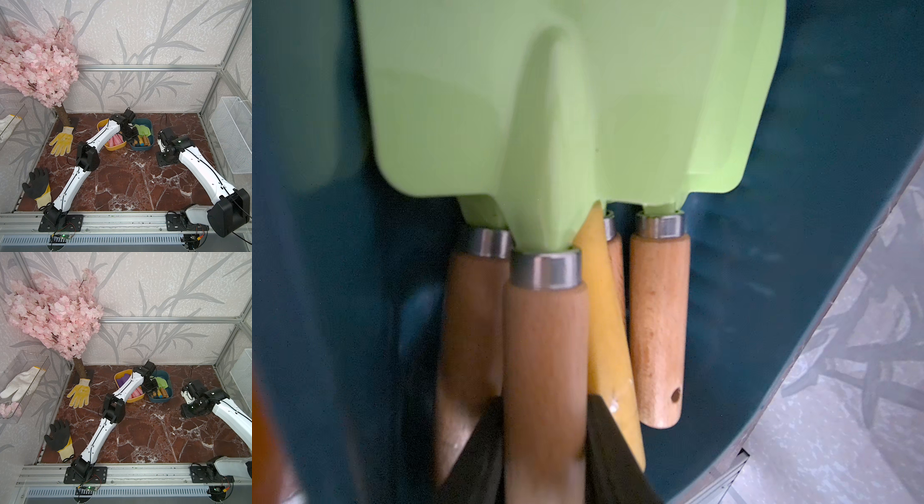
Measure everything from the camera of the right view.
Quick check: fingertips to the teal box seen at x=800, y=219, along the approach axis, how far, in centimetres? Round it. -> 5
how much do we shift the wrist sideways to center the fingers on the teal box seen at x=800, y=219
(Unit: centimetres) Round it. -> 10 to the right
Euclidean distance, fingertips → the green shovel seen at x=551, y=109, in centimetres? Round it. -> 9
